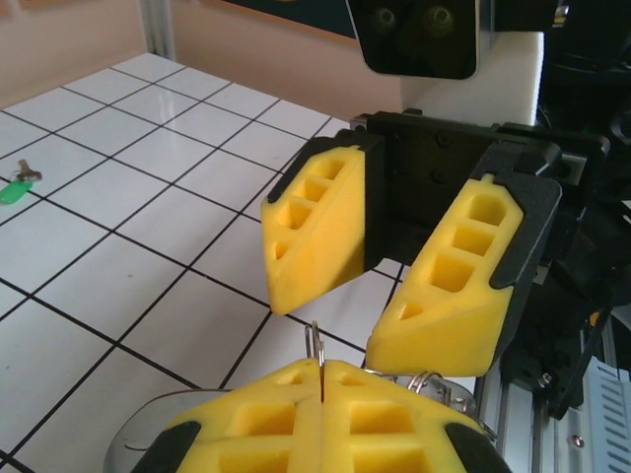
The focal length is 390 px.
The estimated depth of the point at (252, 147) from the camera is 57.1 cm.
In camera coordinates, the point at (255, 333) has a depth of 36.1 cm.
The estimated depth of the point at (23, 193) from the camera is 44.3 cm.
